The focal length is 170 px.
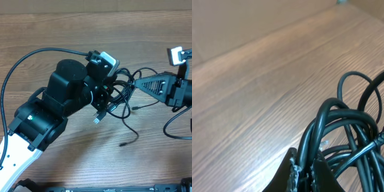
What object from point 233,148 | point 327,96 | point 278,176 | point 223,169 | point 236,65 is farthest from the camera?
point 236,65

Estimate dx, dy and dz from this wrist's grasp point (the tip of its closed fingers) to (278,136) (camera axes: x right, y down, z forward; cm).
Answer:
(-3.4, 6.7, 34.2)

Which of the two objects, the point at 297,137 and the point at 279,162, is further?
the point at 297,137

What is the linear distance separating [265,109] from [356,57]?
38.3 cm

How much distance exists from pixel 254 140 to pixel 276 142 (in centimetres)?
5.4

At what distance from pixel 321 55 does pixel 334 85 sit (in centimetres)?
14.1

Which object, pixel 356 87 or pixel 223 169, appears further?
pixel 356 87

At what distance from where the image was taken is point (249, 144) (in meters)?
0.426

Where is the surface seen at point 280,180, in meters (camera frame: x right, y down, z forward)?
(-0.003, 0.030, 0.061)

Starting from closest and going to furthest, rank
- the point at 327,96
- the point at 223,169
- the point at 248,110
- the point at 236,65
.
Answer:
the point at 223,169 → the point at 248,110 → the point at 327,96 → the point at 236,65

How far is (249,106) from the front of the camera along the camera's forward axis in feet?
1.595

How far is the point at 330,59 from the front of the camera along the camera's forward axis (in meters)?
0.604

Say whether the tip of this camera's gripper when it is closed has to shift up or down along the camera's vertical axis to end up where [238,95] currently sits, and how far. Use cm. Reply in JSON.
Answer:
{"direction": "up", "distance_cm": 3.5}

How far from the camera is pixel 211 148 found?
0.420 meters

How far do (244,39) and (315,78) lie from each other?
28.3cm

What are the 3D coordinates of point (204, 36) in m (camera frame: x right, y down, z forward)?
(-0.239, -0.171, 0.527)

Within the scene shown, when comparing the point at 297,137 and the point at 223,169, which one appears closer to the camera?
the point at 223,169

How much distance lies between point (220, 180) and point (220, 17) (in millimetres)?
430

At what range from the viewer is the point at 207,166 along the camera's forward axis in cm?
39.8

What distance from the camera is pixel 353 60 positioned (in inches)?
23.74

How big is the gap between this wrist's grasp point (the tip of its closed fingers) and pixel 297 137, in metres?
0.348

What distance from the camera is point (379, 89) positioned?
528 mm

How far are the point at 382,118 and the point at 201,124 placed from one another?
48.1cm

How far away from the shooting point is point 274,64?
1.899 feet

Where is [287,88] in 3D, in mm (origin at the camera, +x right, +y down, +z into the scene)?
(-1, -23, 524)

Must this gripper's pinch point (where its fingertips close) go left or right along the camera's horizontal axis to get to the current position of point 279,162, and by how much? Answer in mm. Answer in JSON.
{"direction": "left", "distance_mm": 29}

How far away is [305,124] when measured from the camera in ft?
1.495
